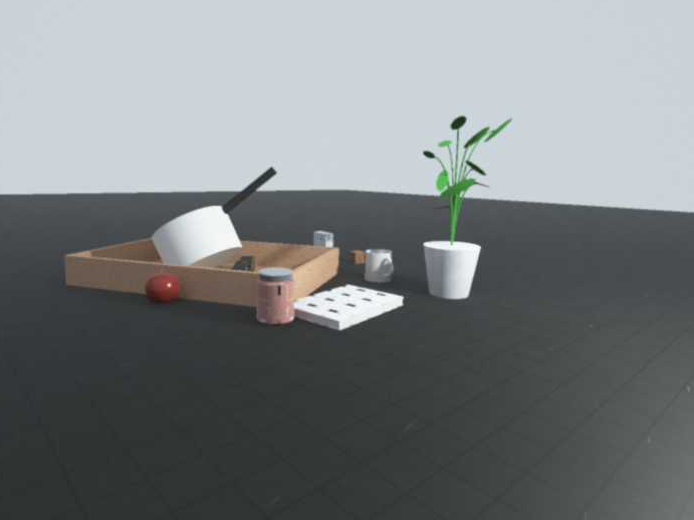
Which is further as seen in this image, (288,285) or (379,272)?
(379,272)

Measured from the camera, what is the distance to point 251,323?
90.2 cm

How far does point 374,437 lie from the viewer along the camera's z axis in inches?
20.96

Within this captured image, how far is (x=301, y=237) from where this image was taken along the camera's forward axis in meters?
2.06

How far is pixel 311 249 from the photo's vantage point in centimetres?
136.8

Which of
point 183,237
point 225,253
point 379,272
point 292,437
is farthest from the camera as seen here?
point 379,272

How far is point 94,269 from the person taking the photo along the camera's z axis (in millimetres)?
1108

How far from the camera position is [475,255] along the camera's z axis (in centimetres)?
110.8

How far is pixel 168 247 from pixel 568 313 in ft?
3.06

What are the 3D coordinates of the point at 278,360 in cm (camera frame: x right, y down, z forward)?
(-11.0, 15.9, 73.4)

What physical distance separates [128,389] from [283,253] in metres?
0.80

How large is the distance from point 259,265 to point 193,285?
390 millimetres

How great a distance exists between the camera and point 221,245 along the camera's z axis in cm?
111.5

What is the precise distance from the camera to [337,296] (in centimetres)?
104.5

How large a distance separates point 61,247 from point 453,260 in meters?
1.41

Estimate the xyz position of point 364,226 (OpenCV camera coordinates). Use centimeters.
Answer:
(9.7, -18.4, 253.1)

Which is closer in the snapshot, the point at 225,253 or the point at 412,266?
the point at 225,253
